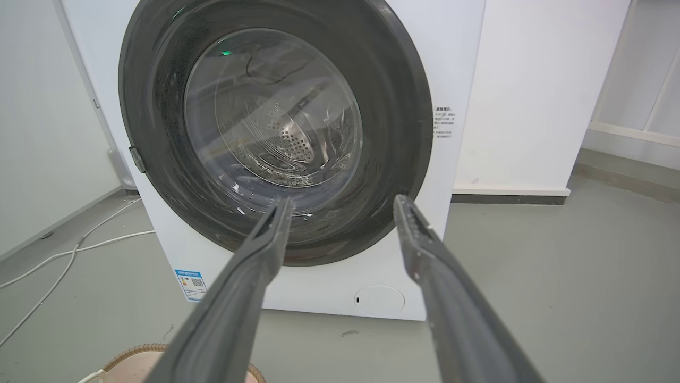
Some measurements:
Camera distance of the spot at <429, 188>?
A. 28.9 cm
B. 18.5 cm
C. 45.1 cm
C.
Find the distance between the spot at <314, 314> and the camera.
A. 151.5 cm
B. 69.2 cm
B.
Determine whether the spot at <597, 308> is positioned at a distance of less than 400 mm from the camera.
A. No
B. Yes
A.
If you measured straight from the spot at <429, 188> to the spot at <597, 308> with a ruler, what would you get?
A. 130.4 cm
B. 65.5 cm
B.
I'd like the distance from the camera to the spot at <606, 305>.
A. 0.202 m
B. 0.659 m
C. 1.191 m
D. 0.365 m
B.
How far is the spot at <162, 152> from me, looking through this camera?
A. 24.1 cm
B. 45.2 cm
B.
